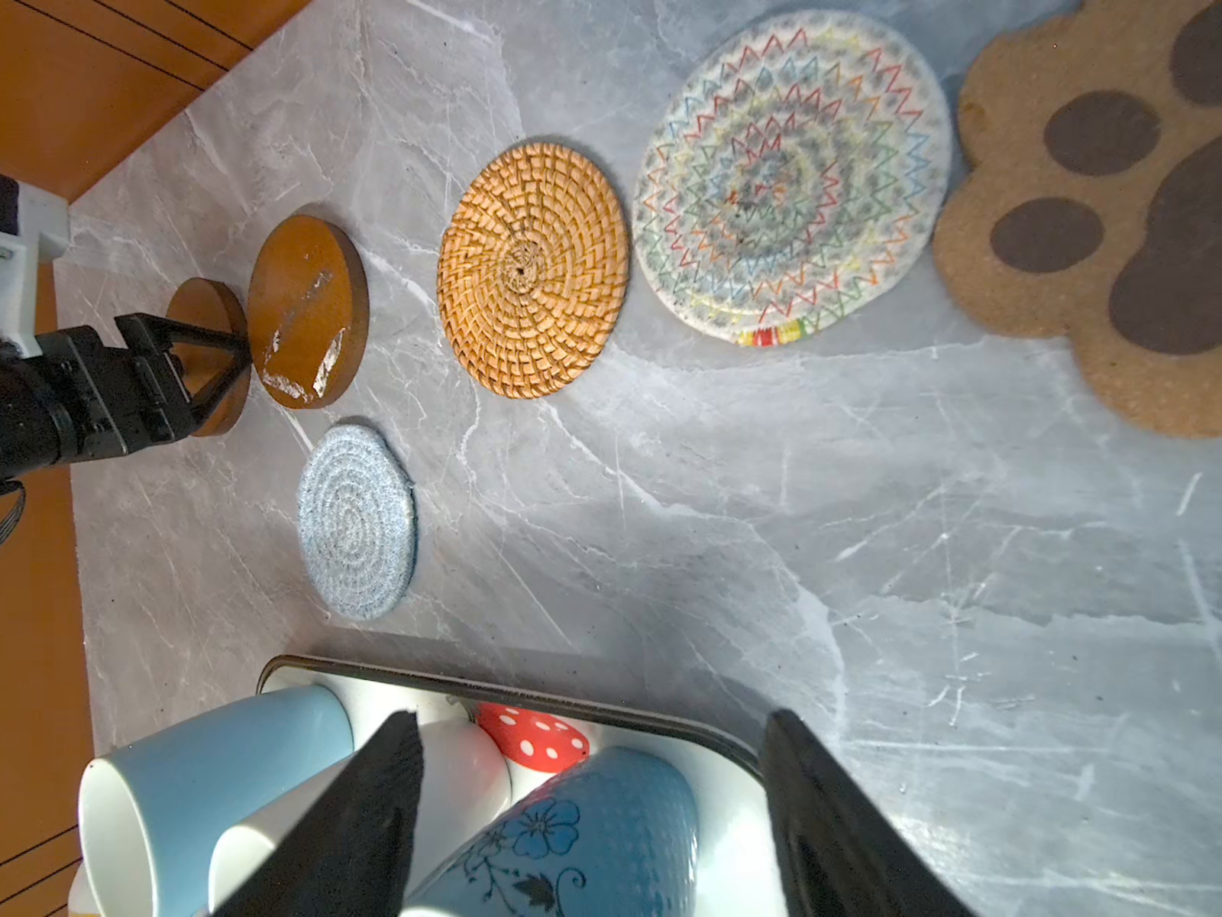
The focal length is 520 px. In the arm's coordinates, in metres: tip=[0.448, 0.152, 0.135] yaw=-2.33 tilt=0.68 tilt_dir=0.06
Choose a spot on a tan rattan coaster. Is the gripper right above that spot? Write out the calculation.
Tan rattan coaster: at (533, 269)
Going straight down, the gripper lands at: (751, 577)
Gap right in the picture: about -0.098 m
Gap up in the picture: about 0.122 m
Picture right, in the arm's axes = (cos(yaw), sin(yaw)) = (cos(-2.33), sin(-2.33)) = (-0.688, -0.725)
Picture up, in the arm's axes = (-sin(yaw), cos(yaw)) = (0.725, -0.688)
Move = gap right * picture right + gap up * picture up = -0.098 * (-0.688, -0.725) + 0.122 * (0.725, -0.688) = (0.156, -0.013) m
New position = tip + move = (0.448, 0.152) + (0.156, -0.013) = (0.604, 0.139) m
Distance to move = sqrt(0.156^2 + (-0.013)^2) = 0.157 m
Lined up (within 0.02 m)? 0.157 >= 0.02, so no
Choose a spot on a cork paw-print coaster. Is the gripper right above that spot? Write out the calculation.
Cork paw-print coaster: at (1168, 238)
Going straight down, the gripper lands at: (751, 577)
Gap right in the picture: about 0.109 m
Gap up in the picture: about 0.100 m
Picture right, in the arm's axes = (cos(yaw), sin(yaw)) = (cos(-2.33), sin(-2.33)) = (-0.688, -0.725)
Picture up, in the arm's axes = (-sin(yaw), cos(yaw)) = (0.725, -0.688)
Move = gap right * picture right + gap up * picture up = 0.109 * (-0.688, -0.725) + 0.100 * (0.725, -0.688) = (-0.002, -0.148) m
New position = tip + move = (0.448, 0.152) + (-0.002, -0.148) = (0.446, 0.004) m
Distance to move = sqrt((-0.002)^2 + (-0.148)^2) = 0.148 m
Lined up (within 0.02 m)? 0.148 >= 0.02, so no
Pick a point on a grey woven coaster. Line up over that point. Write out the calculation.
Grey woven coaster: at (357, 519)
Going straight down, the gripper lands at: (751, 577)
Gap right in the picture: about -0.230 m
Gap up in the picture: about 0.004 m
Picture right, in the arm's axes = (cos(yaw), sin(yaw)) = (cos(-2.33), sin(-2.33)) = (-0.688, -0.725)
Picture up, in the arm's axes = (-sin(yaw), cos(yaw)) = (0.725, -0.688)
Move = gap right * picture right + gap up * picture up = -0.230 * (-0.688, -0.725) + 0.004 * (0.725, -0.688) = (0.161, 0.164) m
New position = tip + move = (0.448, 0.152) + (0.161, 0.164) = (0.609, 0.316) m
Distance to move = sqrt(0.161^2 + 0.164^2) = 0.230 m
Already lined up (within 0.02 m)? 0.230 >= 0.02, so no
